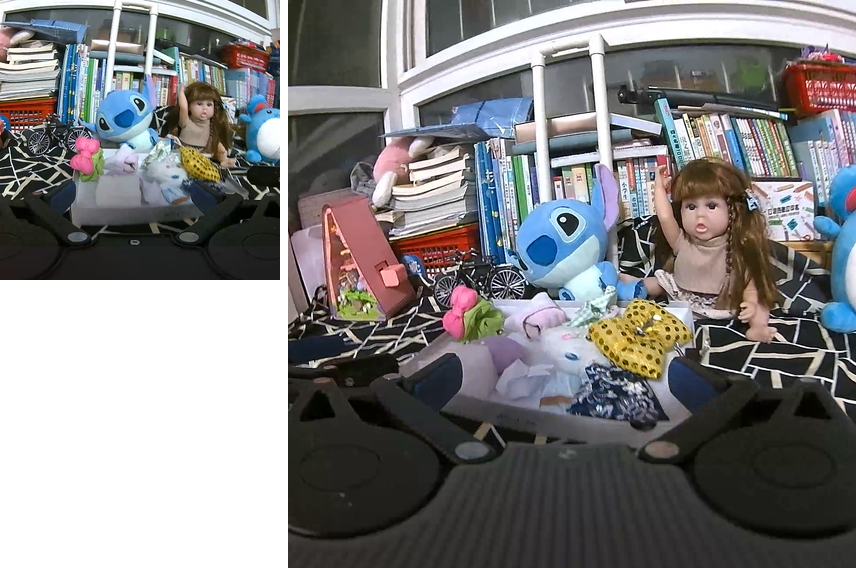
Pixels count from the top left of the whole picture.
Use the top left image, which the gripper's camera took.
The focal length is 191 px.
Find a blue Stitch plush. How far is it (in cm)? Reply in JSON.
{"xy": [123, 118], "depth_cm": 43.5}
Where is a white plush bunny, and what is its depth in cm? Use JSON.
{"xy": [166, 172], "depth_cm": 34.5}
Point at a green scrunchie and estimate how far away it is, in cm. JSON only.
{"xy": [98, 163], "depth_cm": 35.5}
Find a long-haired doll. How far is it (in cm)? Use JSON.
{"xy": [201, 118], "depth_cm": 49.9}
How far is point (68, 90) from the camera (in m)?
0.504
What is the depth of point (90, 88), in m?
0.539
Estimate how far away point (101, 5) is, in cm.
62.2
